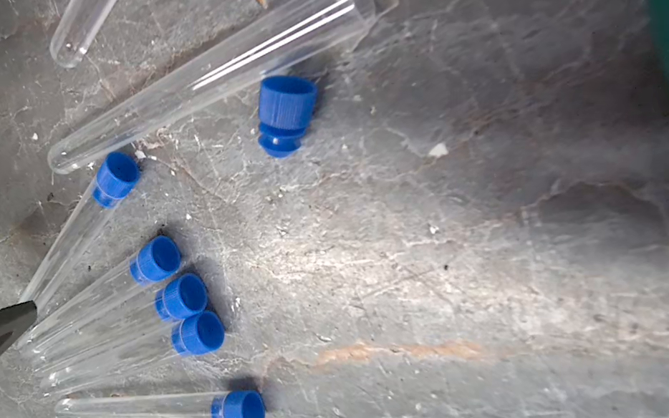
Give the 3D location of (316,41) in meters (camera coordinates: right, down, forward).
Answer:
(-0.007, -0.045, 0.146)

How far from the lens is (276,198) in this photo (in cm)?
16.7

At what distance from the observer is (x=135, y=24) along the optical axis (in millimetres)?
168

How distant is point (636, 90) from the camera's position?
0.418ft

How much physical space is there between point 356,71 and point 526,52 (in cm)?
3.9

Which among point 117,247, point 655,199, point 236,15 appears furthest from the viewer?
point 117,247

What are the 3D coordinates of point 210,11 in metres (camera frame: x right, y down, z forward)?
(-0.041, -0.061, 0.156)

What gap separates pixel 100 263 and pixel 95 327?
0.134 ft

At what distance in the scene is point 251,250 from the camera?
178 millimetres

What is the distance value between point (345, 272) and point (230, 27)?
0.273ft

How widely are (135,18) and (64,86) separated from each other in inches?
2.07

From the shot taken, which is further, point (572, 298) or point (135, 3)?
point (135, 3)

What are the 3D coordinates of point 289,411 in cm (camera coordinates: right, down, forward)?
(-1.9, 7.6, 19.4)

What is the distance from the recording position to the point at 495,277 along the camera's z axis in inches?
5.88

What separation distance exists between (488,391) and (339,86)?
0.09 metres

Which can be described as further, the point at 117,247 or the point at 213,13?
the point at 117,247

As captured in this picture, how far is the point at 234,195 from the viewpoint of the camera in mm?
174

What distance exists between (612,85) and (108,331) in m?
0.22

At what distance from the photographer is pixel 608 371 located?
0.481 ft

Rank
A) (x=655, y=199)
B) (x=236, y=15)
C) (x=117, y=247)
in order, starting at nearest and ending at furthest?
(x=655, y=199)
(x=236, y=15)
(x=117, y=247)

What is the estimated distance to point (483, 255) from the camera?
0.15 m

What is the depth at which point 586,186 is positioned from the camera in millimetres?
136
